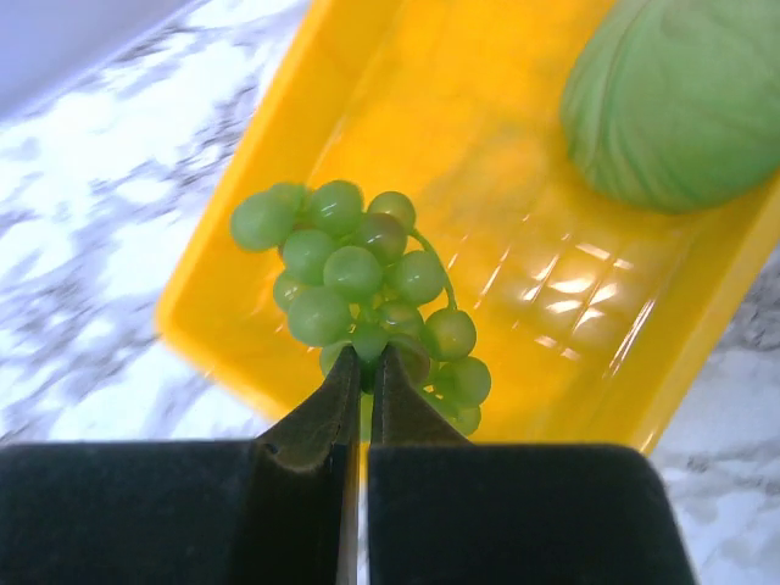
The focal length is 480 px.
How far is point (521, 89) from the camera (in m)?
0.279
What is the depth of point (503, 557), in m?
0.029
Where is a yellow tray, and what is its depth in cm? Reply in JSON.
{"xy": [600, 301], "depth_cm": 26.2}
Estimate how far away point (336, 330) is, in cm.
14.1
